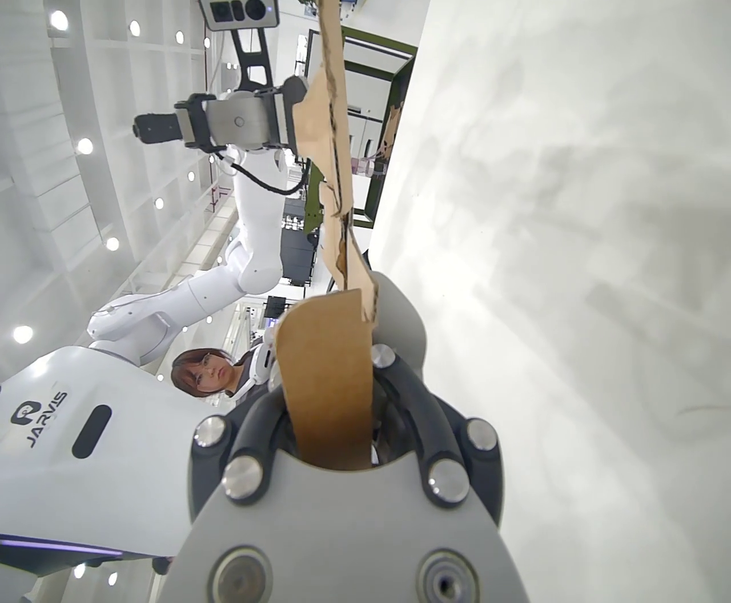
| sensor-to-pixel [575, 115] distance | 18.9 centimeters |
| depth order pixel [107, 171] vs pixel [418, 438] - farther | Pixel [107, 171] |
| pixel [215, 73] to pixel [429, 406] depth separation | 575.6 centimeters |
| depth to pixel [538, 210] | 22.4 centimeters |
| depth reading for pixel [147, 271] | 525.6 centimeters |
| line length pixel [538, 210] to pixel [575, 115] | 7.4 centimeters |
